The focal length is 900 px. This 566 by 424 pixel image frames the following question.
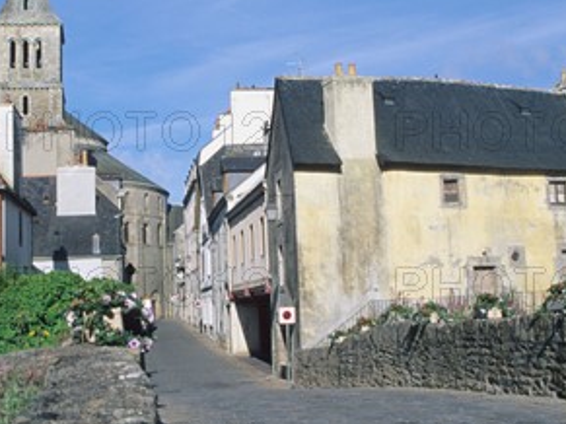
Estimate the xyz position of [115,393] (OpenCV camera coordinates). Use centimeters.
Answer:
(-158, 171, 843)

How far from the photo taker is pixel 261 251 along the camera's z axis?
34328 millimetres

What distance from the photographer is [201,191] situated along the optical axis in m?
53.8

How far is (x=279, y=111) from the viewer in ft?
97.4

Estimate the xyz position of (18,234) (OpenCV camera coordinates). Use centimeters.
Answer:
(-1030, 88, 3437)

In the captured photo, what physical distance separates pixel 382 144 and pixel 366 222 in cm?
267

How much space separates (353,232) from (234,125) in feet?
74.9

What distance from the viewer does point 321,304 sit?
27.6 meters

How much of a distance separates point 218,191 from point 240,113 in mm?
4665

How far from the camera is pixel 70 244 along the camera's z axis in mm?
48038

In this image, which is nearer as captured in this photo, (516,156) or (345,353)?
(345,353)

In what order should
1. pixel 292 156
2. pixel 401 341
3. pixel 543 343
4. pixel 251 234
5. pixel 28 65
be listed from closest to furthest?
pixel 543 343, pixel 401 341, pixel 292 156, pixel 251 234, pixel 28 65

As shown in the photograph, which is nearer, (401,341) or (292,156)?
(401,341)

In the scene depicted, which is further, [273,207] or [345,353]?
[273,207]

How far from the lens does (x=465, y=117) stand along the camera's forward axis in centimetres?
3141

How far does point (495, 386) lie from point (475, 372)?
0.71 metres

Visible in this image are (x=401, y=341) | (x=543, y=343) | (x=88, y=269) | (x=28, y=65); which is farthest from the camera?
(x=28, y=65)

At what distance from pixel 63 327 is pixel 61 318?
52 cm

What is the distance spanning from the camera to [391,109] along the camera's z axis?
30.4 meters

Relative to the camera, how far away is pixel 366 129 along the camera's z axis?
2877 centimetres

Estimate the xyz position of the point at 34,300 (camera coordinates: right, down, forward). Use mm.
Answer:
(-5814, 2076, 20687)

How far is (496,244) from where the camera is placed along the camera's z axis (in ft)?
96.4

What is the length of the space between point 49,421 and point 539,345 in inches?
416
